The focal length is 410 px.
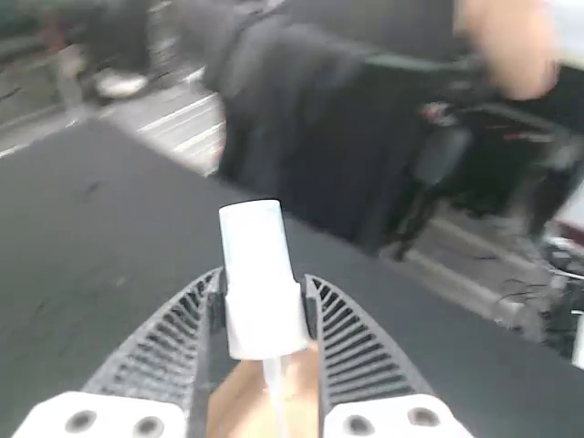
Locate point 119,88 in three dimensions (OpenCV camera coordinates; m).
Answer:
(-0.788, -0.600, 1.971)

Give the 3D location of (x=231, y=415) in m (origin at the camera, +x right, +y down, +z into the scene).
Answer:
(-0.051, 0.185, 0.382)

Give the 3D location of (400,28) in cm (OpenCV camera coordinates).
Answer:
(16.9, -27.6, 61.7)

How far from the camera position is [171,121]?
1926mm

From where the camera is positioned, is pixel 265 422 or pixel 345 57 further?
pixel 345 57

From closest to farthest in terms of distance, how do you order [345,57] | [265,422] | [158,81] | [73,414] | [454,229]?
[73,414] < [265,422] < [345,57] < [454,229] < [158,81]

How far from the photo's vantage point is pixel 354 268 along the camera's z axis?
0.508 metres

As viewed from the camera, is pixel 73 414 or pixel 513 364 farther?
pixel 513 364

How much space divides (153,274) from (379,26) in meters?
0.478

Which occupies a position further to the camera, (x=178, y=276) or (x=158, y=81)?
(x=158, y=81)

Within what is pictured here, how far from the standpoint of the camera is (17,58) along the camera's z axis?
1.755 meters

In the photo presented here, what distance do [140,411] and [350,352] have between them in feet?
0.155

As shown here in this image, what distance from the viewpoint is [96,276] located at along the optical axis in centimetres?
47.8

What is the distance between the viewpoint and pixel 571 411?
1.313 feet

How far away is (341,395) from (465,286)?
140.4 centimetres

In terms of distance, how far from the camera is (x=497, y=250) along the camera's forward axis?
4.808 ft

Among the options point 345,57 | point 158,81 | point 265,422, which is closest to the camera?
point 265,422

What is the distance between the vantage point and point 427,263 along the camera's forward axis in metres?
1.411

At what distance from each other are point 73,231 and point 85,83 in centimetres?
169.0

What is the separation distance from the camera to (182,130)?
6.176 feet

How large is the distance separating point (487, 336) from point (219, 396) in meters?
0.294

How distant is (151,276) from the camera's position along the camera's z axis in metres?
0.482

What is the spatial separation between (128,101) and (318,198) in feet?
5.302
